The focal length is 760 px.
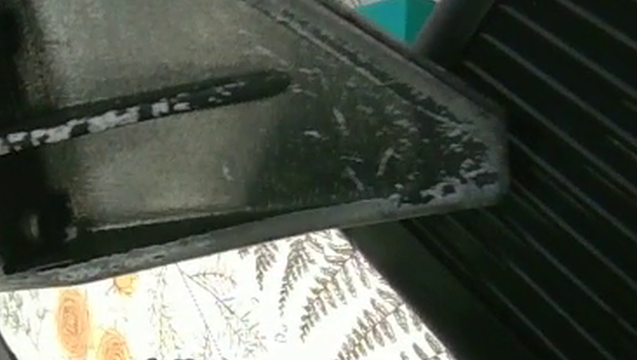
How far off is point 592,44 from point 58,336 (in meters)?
0.313

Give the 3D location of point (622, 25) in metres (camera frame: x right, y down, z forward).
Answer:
(0.041, -0.021, 0.117)

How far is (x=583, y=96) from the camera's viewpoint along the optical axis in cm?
12.0

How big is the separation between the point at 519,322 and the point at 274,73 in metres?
0.054

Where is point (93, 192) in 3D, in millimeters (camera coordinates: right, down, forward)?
(-38, 2, 123)

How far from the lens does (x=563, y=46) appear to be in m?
0.122

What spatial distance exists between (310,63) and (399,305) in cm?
12.1

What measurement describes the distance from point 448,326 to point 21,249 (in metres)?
0.072

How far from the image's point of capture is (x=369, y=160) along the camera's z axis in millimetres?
117

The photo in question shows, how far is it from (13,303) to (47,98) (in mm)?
324

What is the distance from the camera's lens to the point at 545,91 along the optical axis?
0.123 meters

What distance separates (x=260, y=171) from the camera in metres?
0.119

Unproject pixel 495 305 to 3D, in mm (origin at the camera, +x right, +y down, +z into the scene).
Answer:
(28, 20, 126)

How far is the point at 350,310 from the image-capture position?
0.233m

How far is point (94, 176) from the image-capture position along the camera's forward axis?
0.123 m

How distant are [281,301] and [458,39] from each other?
0.139 metres

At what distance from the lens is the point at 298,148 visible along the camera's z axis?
117 millimetres

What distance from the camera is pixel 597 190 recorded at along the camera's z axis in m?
0.117
